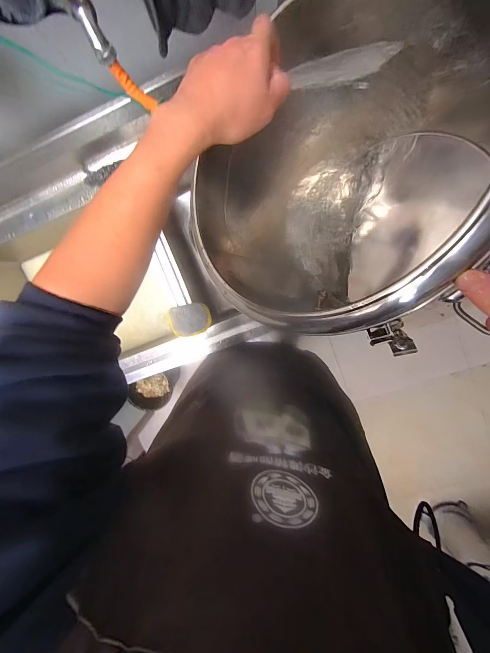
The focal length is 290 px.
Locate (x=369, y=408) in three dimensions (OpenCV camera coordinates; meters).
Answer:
(0.726, 0.478, 1.780)

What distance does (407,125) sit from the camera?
52.3 centimetres

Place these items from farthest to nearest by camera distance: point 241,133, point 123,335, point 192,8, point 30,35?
point 123,335, point 30,35, point 192,8, point 241,133

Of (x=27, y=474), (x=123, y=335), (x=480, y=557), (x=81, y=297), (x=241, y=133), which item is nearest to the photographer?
(x=27, y=474)

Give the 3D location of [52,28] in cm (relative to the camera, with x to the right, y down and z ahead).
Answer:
(-33.1, -51.1, 47.1)

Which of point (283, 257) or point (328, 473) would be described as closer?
point (328, 473)

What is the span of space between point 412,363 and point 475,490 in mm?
631

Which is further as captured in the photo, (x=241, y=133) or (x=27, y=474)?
(x=241, y=133)

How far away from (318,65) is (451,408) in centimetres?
169.7

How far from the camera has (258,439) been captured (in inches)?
12.73

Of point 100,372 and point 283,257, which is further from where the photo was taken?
point 283,257

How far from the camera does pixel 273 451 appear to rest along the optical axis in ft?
1.011

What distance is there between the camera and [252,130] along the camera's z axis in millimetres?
295

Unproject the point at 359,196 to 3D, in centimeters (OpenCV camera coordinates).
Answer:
(23.1, -26.6, 59.8)

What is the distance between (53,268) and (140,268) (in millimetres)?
78

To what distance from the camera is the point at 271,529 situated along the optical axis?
0.223 m

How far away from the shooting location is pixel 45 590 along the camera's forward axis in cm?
15.9

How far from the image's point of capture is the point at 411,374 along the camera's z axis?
164.9cm

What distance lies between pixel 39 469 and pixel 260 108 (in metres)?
0.361

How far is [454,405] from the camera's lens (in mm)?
1532

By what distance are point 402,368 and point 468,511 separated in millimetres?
724

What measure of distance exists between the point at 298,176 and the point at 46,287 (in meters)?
0.522

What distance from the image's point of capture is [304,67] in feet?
1.012
